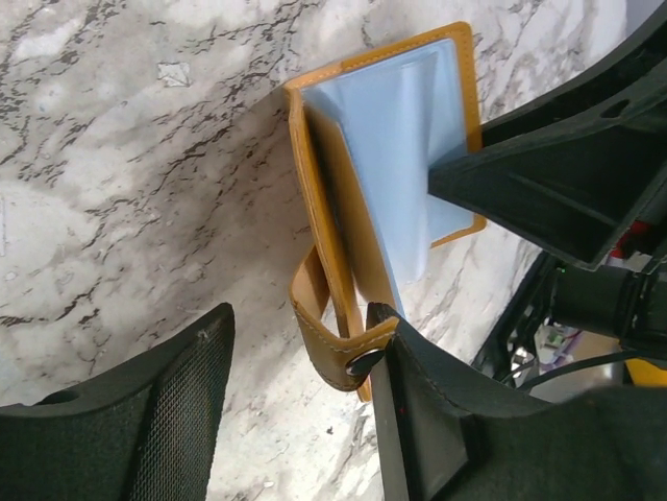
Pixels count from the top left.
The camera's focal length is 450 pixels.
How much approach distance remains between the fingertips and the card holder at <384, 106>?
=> 8 cm
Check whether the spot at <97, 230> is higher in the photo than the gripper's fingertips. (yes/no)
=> Yes
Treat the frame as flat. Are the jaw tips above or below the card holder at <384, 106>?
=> Below
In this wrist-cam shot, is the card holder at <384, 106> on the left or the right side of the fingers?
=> Right
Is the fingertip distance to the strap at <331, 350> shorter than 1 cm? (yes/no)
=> No
